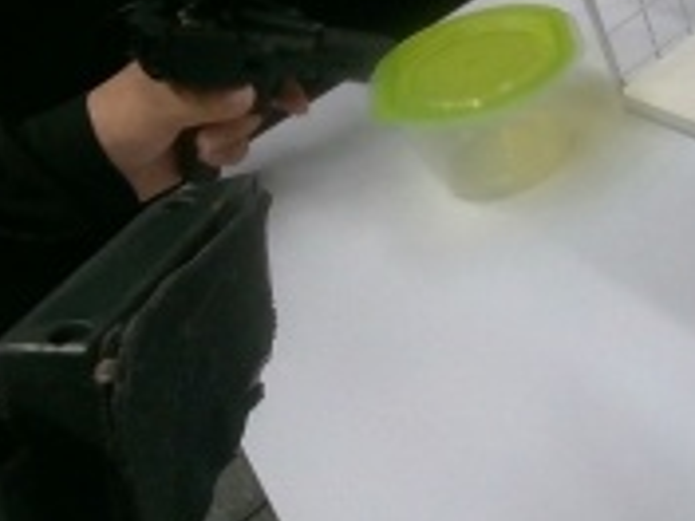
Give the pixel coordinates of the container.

483,92

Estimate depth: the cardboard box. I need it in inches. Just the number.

Not in frame.

